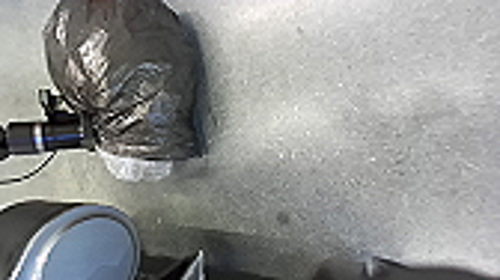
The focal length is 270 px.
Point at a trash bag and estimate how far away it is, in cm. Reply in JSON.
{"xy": [120, 52], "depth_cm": 41.7}
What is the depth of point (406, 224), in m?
0.36
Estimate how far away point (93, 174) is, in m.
0.78
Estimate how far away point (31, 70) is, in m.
0.92
